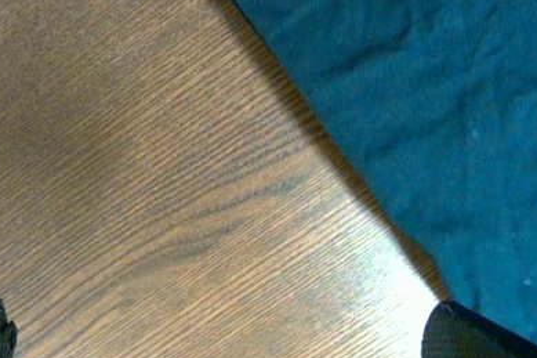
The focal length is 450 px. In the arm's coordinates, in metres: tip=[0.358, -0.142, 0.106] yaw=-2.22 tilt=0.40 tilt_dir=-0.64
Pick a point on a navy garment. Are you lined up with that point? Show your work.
Navy garment: at (459, 28)
Going straight down, the gripper lands at: (219, 225)
Offset right in the picture ≈ 0.100 m
Offset up in the picture ≈ 0.086 m
Picture right, in the arm's axes = (cos(yaw), sin(yaw)) = (cos(-2.22), sin(-2.22)) = (-0.605, -0.797)
Picture up, in the arm's axes = (-sin(yaw), cos(yaw)) = (0.797, -0.605)
Move = offset right × picture right + offset up × picture up = 0.100 × (-0.605, -0.797) + 0.086 × (0.797, -0.605) = (0.008, -0.132) m
New position = tip + move = (0.358, -0.142) + (0.008, -0.132) = (0.366, -0.274) m
Length of the move = √(0.008² + (-0.132)²) = 0.132 m
Lined up (within 0.02 m)? 0.132 ≥ 0.02, so no
